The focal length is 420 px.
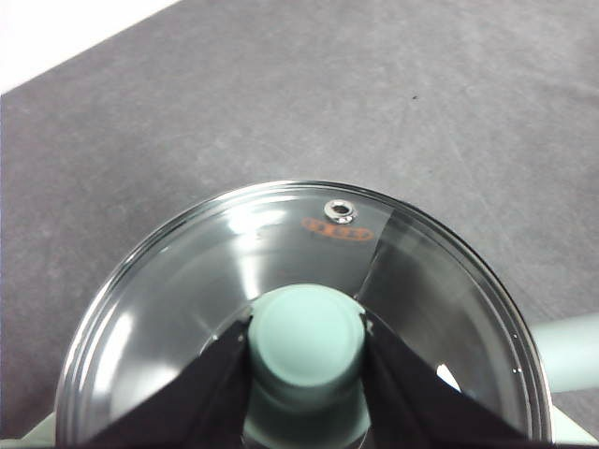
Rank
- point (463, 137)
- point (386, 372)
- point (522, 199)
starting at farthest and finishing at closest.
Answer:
point (463, 137) → point (522, 199) → point (386, 372)

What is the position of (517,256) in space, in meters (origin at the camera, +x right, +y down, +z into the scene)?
(0.161, 0.024, 0.328)

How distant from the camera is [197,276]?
17.7cm

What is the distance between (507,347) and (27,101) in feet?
1.455

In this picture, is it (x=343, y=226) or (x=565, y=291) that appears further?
(x=565, y=291)

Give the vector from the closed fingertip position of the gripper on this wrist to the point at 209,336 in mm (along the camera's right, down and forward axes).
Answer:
(-42, 17, 55)

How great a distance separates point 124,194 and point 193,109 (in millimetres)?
104

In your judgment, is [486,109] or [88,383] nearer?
[88,383]

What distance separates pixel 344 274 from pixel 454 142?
0.804ft

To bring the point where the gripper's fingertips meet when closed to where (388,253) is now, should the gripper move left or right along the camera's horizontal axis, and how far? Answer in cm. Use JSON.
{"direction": "right", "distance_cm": 3.5}

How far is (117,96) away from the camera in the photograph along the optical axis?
0.403m

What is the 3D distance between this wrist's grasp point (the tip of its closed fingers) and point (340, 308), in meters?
0.014

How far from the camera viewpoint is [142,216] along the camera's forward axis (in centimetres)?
33.7

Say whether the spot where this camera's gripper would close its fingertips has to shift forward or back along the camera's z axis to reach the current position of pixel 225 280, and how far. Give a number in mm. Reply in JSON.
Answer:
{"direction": "forward", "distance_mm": 58}

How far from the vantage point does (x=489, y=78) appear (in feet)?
1.402

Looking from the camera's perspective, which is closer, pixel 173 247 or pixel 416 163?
pixel 173 247

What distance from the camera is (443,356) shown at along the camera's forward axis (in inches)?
6.74

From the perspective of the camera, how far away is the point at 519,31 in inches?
18.36

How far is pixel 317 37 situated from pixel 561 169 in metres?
0.271

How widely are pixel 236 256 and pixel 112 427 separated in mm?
112

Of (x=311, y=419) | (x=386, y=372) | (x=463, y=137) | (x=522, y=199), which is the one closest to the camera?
(x=386, y=372)

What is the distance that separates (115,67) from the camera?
16.65 inches

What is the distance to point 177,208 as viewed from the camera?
1.122 ft

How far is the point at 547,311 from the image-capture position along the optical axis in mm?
306

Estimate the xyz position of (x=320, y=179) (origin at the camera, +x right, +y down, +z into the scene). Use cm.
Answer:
(1.2, -3.9, 36.1)

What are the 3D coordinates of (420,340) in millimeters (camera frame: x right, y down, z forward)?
(48, 48, 178)

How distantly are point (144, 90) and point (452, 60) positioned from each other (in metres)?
0.309
